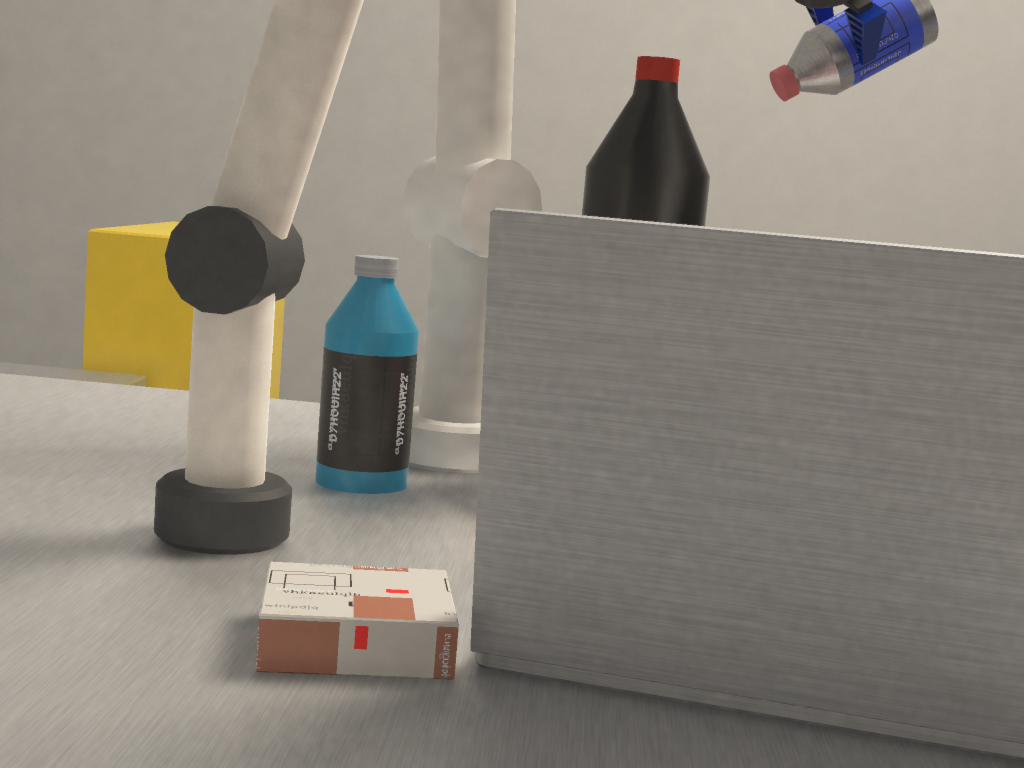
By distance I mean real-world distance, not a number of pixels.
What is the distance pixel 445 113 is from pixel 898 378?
21.82 inches

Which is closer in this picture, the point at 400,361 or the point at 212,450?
the point at 212,450

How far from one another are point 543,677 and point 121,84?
13.171 ft

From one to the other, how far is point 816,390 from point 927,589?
9.4 cm

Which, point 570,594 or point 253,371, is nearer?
point 570,594

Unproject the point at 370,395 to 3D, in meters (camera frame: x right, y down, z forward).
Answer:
(-0.095, 0.008, 0.952)

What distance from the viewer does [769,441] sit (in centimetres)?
57.8

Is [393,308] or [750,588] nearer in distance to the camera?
[750,588]

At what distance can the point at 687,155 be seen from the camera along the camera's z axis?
970 millimetres

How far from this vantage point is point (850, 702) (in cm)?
59.8

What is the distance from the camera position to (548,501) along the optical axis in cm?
61.0

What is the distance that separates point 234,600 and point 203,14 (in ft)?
12.61

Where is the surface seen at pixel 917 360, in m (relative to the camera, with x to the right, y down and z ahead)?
(0.159, -0.009, 0.555)

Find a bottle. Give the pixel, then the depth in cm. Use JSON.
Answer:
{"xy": [368, 385], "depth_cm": 95.1}

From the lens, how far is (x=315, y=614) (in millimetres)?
615

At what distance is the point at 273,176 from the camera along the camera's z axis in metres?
0.77

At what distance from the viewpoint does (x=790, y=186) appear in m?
4.19

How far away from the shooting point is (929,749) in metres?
0.59
